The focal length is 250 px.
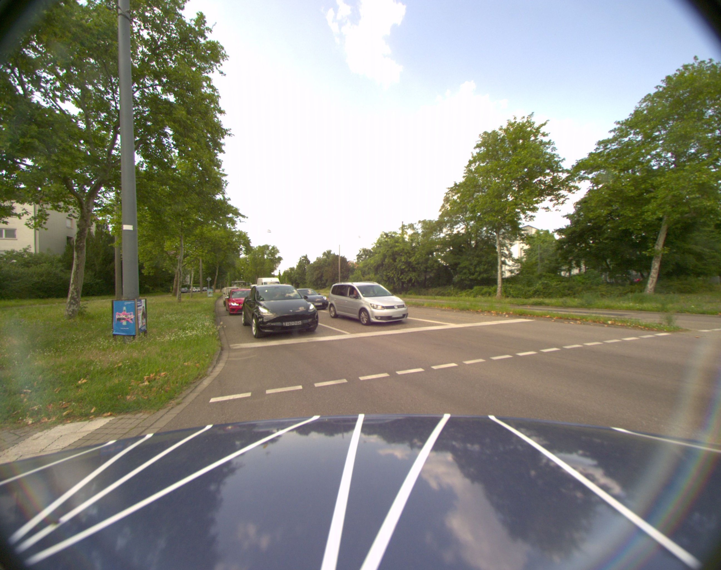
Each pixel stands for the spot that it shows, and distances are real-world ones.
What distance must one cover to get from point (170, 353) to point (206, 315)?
8.53 metres

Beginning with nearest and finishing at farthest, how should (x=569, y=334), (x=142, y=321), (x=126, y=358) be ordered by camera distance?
1. (x=126, y=358)
2. (x=142, y=321)
3. (x=569, y=334)

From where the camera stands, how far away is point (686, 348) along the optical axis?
6024mm

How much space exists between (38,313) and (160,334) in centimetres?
1343

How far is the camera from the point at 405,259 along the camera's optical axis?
31.2 m

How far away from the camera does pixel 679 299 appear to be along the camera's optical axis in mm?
17824

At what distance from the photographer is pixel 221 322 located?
39.6 feet

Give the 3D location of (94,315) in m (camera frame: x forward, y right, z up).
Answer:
(12.16, -12.83, -1.34)

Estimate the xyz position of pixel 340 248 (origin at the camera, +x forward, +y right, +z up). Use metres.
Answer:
(61.95, -5.32, 9.53)

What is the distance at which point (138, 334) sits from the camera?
6616mm

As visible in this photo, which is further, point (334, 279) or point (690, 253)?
point (334, 279)

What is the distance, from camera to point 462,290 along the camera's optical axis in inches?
1103

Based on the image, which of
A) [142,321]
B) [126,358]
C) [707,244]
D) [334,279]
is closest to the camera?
[126,358]

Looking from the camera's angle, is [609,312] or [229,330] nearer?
[229,330]

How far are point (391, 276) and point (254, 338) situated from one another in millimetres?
26113

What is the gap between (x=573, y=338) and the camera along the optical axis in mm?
7179

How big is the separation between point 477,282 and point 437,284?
216 inches

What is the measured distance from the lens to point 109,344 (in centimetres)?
639

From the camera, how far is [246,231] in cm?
3817

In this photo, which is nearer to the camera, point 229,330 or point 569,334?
point 569,334

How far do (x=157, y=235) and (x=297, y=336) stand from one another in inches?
487

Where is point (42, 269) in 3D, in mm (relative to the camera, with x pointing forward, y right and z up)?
(27024, -34127, 1965)

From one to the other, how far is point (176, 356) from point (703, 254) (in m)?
40.0
